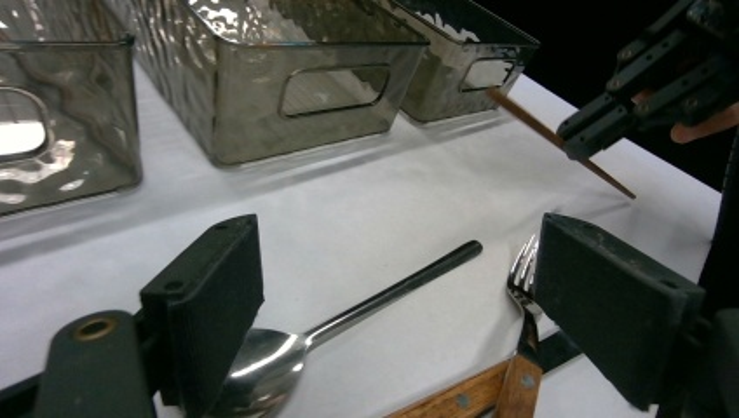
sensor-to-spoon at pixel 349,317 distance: 7.0 in.
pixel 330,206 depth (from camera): 9.0 in.
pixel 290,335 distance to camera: 6.3 in.
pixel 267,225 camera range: 8.0 in.
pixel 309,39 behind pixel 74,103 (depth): 8.5 in.
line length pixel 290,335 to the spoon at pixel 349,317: 1.2 in.
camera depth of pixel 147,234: 6.9 in.
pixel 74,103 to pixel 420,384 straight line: 7.2 in.
